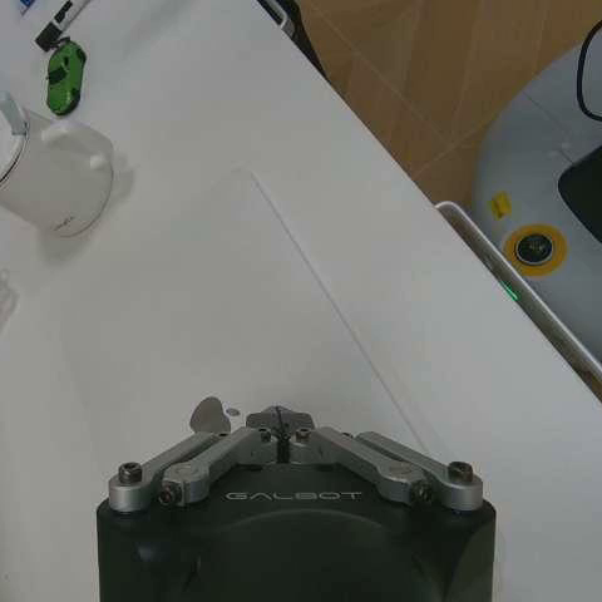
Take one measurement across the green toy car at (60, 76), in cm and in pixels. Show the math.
Actual span ≈ 3.9 cm
Edges: (47, 74), (82, 80)
Span in the image = √((82 - 47)² + (80 - 74)²) = 36 px
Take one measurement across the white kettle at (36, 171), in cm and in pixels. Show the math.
Actual span ≈ 9.0 cm
Edges: (16, 213), (63, 119)
Span in the image = √((63 - 16)² + (213 - 119)²) = 105 px
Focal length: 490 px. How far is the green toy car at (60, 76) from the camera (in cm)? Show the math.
Distance = focal length · actual span / span in the image = 490 · 3.9 / 36 = 53.1 cm
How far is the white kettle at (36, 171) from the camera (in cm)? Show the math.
Distance = focal length · actual span / span in the image = 490 · 9.0 / 105 = 42.0 cm
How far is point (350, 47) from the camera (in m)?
1.387
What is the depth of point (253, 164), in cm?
38.5
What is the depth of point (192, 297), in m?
0.368
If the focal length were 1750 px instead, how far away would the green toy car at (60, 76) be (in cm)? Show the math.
Distance = focal length · actual span / span in the image = 1750 · 3.9 / 36 = 189.6 cm
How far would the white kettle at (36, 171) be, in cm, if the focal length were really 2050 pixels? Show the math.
Distance = focal length · actual span / span in the image = 2050 · 9.0 / 105 = 175.7 cm
